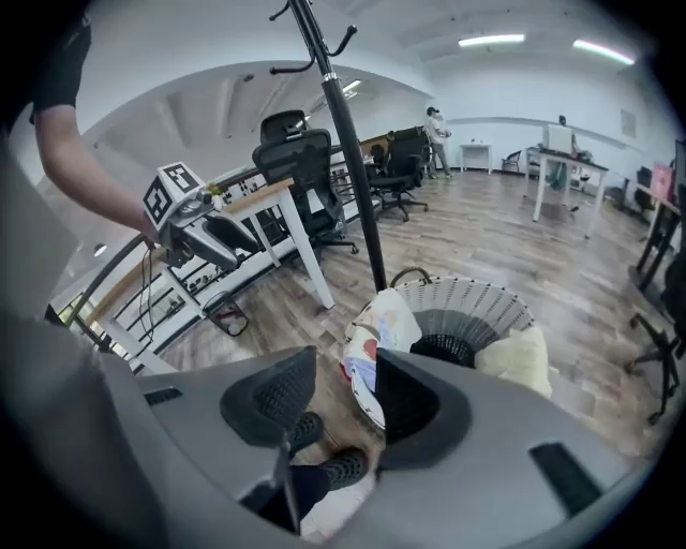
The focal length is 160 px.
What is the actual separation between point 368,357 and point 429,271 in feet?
2.880

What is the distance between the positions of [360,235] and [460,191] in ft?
6.595

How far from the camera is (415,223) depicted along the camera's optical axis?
1604 mm

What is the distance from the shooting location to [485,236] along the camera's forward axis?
1122 mm

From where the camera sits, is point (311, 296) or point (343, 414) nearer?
point (343, 414)

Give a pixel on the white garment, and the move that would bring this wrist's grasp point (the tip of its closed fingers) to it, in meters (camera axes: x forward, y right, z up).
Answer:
[374, 338], offset (0.255, 0.076, -0.102)

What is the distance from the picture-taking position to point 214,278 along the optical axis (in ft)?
4.440

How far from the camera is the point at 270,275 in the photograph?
1.530m

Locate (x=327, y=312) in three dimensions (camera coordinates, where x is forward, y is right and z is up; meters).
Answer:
(0.968, -0.109, -0.245)

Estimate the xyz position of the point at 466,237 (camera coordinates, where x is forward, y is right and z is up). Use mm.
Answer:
(1178, 1039, 300)

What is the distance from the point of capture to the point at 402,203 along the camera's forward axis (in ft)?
6.031

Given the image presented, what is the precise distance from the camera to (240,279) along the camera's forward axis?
148.4 centimetres

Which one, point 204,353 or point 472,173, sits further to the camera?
point 472,173

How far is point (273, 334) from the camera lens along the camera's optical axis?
36.54 inches

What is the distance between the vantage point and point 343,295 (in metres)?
1.052

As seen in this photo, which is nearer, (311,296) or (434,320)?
(434,320)

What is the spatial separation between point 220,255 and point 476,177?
14.929 ft

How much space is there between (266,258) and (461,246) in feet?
6.243
